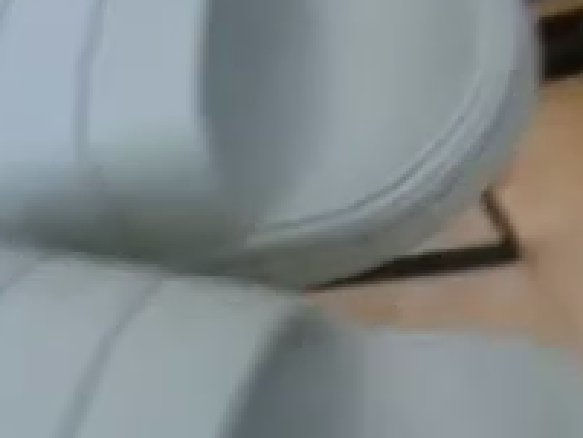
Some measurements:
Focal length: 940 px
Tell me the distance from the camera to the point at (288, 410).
159 mm

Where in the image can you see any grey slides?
(155, 111)

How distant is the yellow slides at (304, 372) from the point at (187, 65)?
not in this picture

